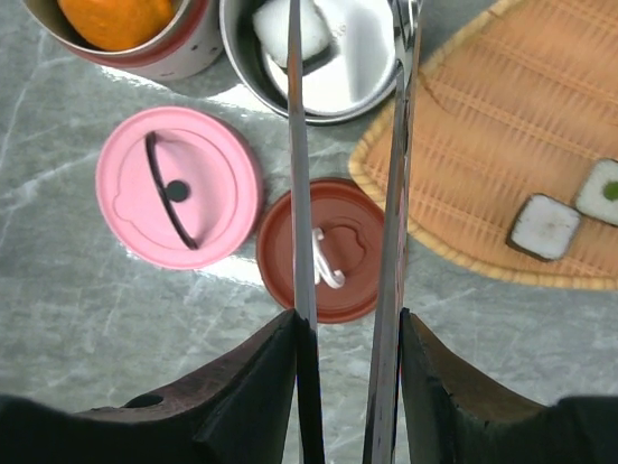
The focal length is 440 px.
The pink lid at pixel column 202, row 154 has a width of 12.2 centimetres.
The real-world distance between the pink lid at pixel column 202, row 154 and the woven tray at pixel column 545, row 89 is approximately 25.5 centimetres.
The camera's distance to the woven tray comes out to 31.6 centimetres.
